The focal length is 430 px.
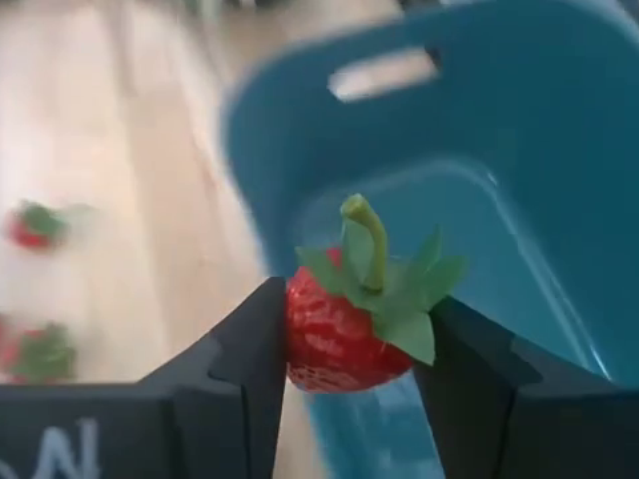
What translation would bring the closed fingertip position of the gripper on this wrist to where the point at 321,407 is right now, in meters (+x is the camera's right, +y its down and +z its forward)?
(-0.006, 0.060, 0.090)

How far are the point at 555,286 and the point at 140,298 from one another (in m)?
0.259

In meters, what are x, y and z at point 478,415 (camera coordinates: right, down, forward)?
(0.026, 0.029, 0.072)

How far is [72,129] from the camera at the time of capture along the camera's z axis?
317 millimetres

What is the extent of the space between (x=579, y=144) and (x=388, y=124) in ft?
0.331

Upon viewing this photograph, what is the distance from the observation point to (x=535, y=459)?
5.8 cm

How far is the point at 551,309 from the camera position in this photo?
266 millimetres

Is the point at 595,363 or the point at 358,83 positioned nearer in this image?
the point at 595,363

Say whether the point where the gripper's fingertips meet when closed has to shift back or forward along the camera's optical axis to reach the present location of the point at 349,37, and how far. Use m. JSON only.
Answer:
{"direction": "forward", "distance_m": 0.086}

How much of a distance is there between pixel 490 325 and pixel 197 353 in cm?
5.4

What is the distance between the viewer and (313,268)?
0.091m

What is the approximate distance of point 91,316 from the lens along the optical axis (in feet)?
0.874

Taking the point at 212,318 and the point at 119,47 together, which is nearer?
the point at 212,318

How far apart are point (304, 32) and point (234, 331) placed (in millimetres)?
333

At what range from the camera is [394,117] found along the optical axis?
0.252 meters

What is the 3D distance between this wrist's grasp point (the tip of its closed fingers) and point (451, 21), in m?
0.166

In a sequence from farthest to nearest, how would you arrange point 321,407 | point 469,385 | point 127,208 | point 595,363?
point 127,208 > point 595,363 > point 321,407 > point 469,385

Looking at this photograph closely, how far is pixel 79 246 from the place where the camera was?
283 mm

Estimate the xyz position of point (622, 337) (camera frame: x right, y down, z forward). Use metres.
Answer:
(0.166, 0.054, 0.240)

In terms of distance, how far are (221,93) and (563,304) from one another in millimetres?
278

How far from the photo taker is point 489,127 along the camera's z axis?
0.876ft

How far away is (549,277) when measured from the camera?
0.270 m

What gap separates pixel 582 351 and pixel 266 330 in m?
0.244

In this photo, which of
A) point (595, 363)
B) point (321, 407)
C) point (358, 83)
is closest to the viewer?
point (321, 407)

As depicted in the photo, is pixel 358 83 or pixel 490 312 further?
pixel 358 83

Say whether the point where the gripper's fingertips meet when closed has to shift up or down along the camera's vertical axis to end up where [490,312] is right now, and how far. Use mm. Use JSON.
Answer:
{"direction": "down", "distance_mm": 27}

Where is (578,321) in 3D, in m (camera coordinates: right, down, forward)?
(0.153, 0.049, 0.260)
